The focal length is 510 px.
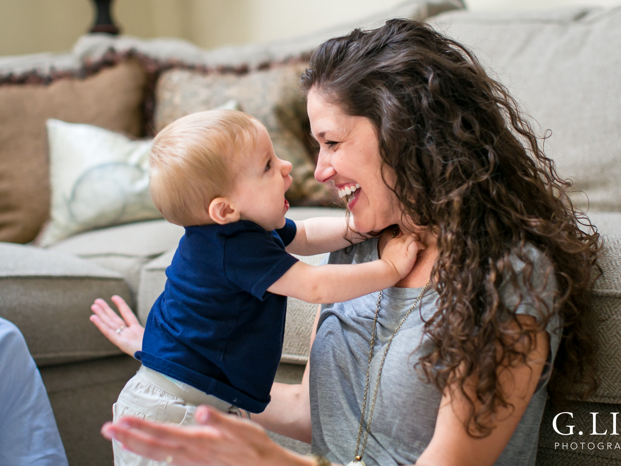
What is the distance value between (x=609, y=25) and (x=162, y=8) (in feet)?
9.28

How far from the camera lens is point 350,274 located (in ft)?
2.57

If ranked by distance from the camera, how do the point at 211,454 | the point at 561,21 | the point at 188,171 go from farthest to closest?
the point at 561,21 > the point at 188,171 > the point at 211,454

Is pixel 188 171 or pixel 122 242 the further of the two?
pixel 122 242

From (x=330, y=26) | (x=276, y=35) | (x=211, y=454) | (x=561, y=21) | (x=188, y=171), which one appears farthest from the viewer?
(x=276, y=35)

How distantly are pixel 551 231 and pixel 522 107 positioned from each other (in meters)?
0.89

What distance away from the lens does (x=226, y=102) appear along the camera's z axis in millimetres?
1892

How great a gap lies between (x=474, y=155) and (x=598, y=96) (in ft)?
2.75

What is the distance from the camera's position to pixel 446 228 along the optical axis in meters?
0.74

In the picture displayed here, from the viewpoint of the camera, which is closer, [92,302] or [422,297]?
[422,297]

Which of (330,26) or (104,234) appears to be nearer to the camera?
(104,234)

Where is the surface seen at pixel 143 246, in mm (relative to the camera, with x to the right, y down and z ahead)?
(-500, 40, 1543)

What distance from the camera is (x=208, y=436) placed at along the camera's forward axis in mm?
577

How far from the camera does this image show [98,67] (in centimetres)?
205

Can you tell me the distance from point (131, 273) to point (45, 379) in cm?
34

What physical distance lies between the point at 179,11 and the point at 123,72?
1554mm

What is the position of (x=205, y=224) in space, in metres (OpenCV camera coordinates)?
(-0.17, -0.01, 0.83)

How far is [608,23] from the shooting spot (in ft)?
4.64

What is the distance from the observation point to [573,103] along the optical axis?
1.39m

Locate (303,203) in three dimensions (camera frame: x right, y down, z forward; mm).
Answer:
(-26, -107, 1845)

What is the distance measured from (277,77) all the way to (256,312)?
1.29 metres

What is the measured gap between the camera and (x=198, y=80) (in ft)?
6.62

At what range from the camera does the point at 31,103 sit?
6.34 ft
